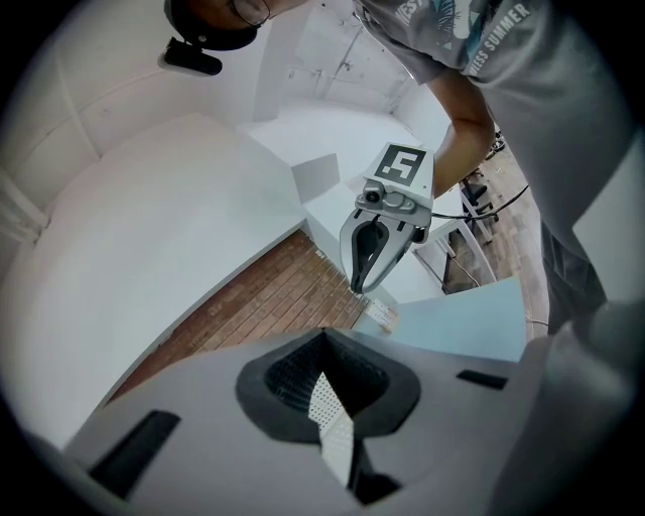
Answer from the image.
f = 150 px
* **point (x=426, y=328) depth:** 45.6 centimeters
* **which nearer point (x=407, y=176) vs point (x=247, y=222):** point (x=407, y=176)
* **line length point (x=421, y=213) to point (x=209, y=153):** 132.6 centimeters
